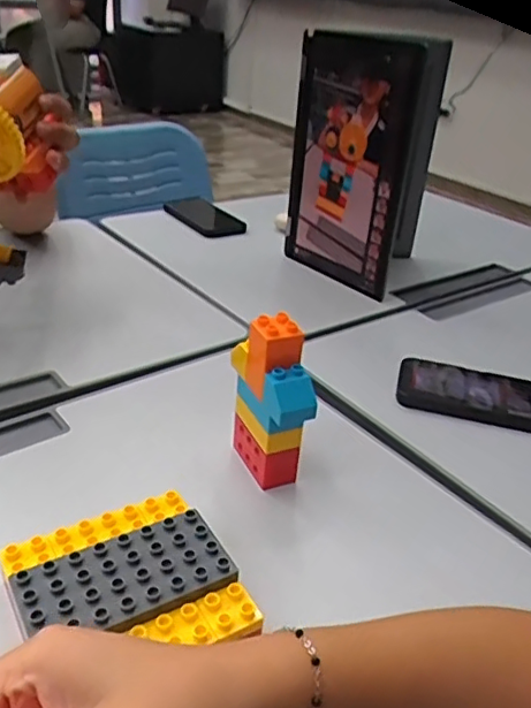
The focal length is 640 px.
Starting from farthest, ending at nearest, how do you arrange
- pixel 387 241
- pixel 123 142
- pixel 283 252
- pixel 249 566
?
pixel 123 142, pixel 283 252, pixel 387 241, pixel 249 566

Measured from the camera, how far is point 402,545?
1.639 feet

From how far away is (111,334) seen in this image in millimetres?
737

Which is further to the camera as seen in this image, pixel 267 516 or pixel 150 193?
pixel 150 193

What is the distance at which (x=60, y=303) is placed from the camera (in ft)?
2.609

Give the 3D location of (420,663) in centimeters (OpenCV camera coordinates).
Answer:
(7.2, 14.4, 29.2)

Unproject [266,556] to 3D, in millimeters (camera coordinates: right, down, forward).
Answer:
(1, 148, 465)

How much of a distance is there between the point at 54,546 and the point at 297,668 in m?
0.222

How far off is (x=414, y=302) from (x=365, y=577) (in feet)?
1.551

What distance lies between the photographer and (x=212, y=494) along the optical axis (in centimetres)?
51.3

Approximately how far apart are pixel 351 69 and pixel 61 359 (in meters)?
0.484

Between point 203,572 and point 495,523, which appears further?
point 495,523

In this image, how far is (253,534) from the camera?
0.480m

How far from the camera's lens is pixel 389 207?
802 millimetres

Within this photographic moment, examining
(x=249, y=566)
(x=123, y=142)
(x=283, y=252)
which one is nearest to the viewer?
(x=249, y=566)

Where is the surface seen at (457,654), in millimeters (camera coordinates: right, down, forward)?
(91, 142, 298)

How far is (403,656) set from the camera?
0.293 meters

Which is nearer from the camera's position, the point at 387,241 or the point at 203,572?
the point at 203,572

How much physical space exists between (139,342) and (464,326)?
39.5 cm

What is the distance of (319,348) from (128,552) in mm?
350

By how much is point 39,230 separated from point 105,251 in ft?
0.364

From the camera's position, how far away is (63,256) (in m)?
0.924

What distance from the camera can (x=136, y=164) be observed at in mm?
1451
